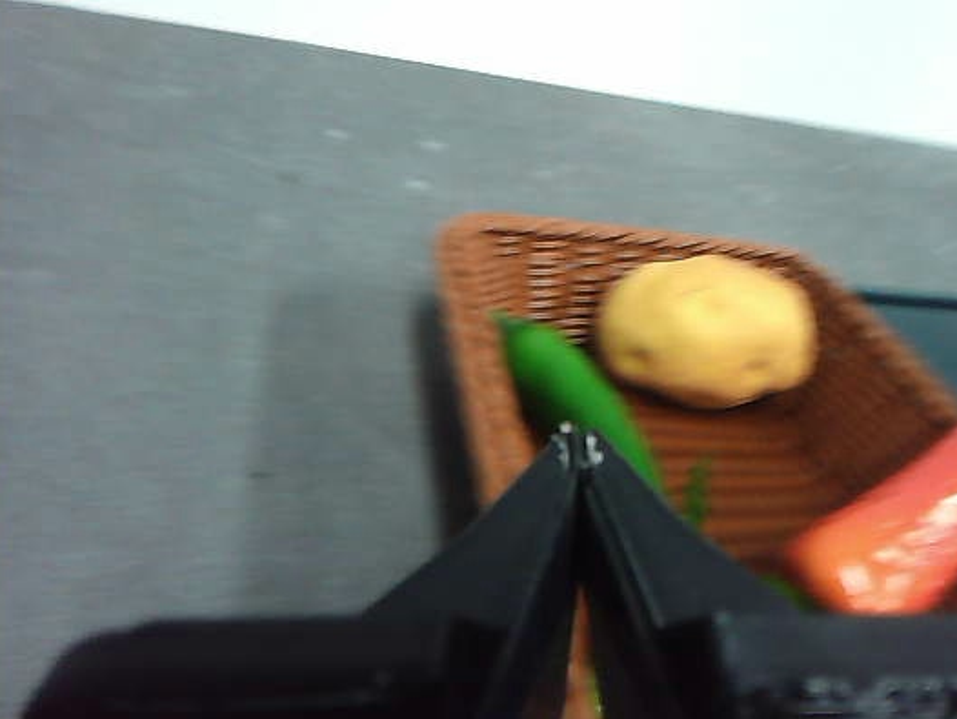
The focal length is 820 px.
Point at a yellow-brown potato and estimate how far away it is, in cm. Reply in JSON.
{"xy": [706, 330], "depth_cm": 33.3}
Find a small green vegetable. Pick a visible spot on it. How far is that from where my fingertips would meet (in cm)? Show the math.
Where the fingertips would meet: at (578, 457), depth ≈ 13.3 cm
Small green vegetable: at (575, 392), depth ≈ 30.6 cm
Ahead = object depth - fingertip depth = 30.6 - 13.3 = 17.3 cm
Right of the fingertips ≈ -0.1 cm
Down from the fingertips ≈ 1.1 cm
Straight-line distance = √(ahead² + right² + down²) = √(17.3² + (-0.1)² + 1.1²) = 17.3 cm
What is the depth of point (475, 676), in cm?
6.2
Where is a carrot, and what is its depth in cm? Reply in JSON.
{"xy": [948, 494], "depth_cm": 25.8}
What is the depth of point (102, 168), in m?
0.44
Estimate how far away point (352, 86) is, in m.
0.65
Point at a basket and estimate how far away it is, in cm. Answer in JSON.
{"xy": [532, 263], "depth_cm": 37.3}
